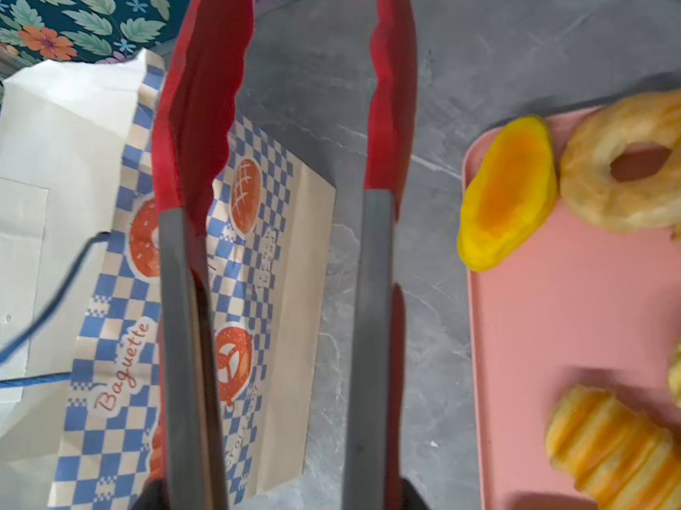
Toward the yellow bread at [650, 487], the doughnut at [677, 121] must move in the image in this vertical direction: down.
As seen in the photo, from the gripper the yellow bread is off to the right.
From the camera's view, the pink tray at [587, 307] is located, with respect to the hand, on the right.
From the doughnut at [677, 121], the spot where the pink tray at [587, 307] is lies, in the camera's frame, 3.2 centimetres to the left, 12.4 centimetres down and 4.4 centimetres forward.
